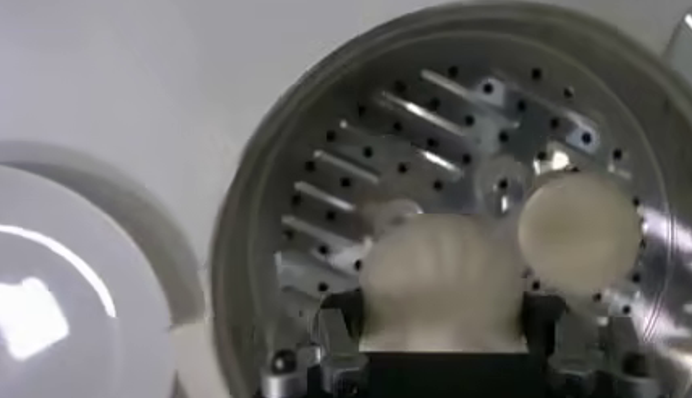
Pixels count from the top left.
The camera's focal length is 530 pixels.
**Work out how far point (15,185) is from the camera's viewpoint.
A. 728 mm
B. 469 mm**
B

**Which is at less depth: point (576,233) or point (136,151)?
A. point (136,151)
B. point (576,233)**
B

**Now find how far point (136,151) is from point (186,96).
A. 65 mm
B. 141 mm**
A

